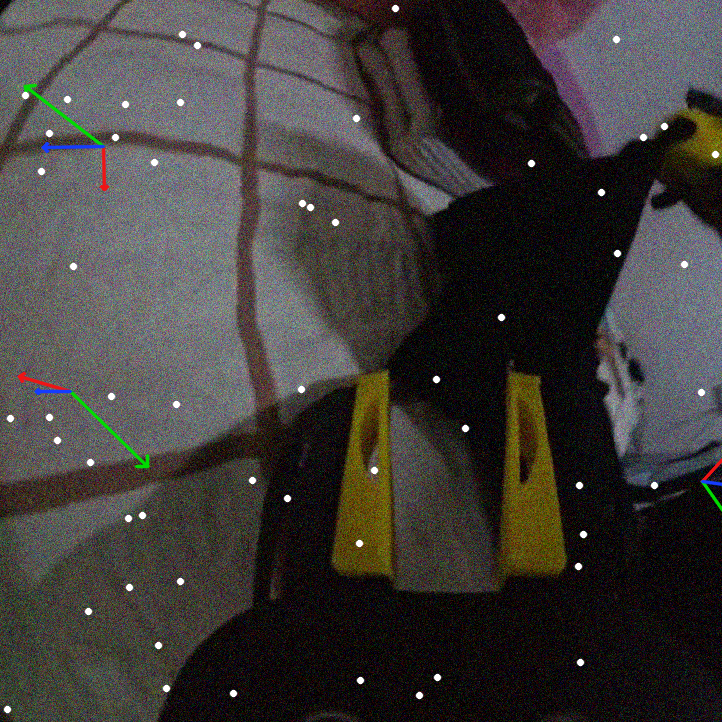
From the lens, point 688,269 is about one hundred nineteen centimetres away.
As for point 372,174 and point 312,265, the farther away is point 372,174.
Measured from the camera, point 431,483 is twenty-five centimetres away.
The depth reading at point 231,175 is twenty-two centimetres.
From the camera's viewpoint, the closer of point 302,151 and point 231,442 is point 231,442.
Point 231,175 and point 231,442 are nineteen centimetres apart.
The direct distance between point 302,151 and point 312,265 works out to fourteen centimetres.
